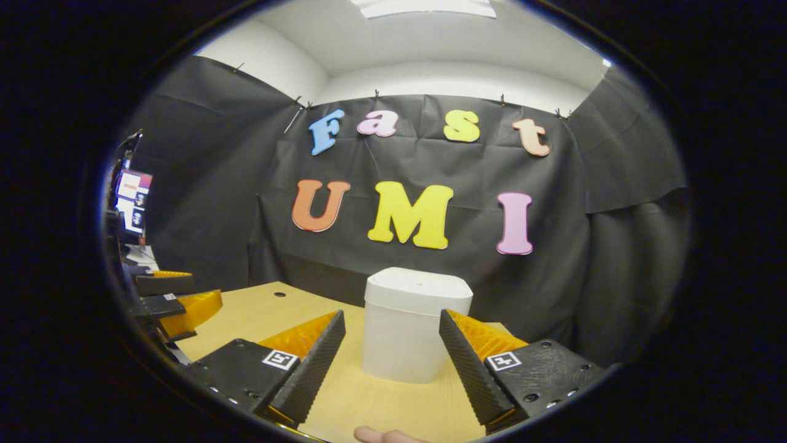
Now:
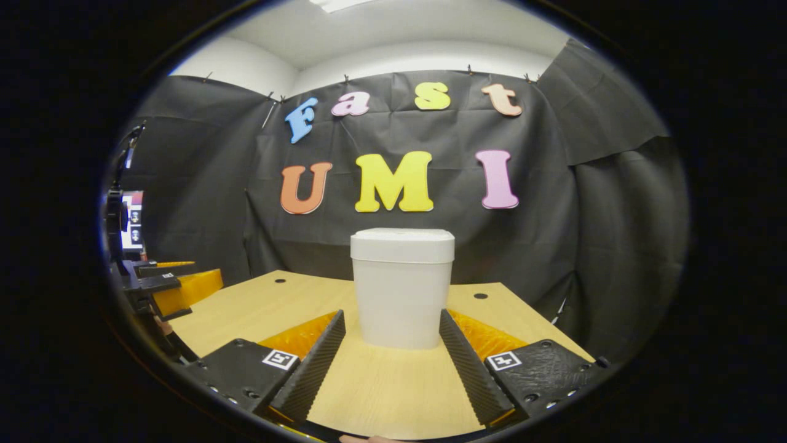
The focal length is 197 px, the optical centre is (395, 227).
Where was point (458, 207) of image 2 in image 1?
[472, 249]
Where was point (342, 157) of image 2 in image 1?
[362, 179]
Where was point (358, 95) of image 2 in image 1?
[387, 115]
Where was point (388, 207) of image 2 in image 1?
[402, 239]
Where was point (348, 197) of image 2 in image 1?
[362, 223]
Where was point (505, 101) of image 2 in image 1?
[534, 139]
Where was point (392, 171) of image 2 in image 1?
[411, 203]
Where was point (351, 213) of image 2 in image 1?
[363, 239]
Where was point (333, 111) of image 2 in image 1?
[359, 127]
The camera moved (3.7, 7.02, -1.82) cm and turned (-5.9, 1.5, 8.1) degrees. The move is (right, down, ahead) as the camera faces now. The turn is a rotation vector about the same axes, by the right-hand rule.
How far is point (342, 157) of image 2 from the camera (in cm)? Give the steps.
Same point in image 1: (362, 179)
Lens distortion: too large to triangulate
Depth ≈ 91.5 cm
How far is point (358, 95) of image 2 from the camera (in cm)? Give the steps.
Same point in image 1: (387, 115)
Lens distortion: too large to triangulate
Depth ≈ 90.6 cm
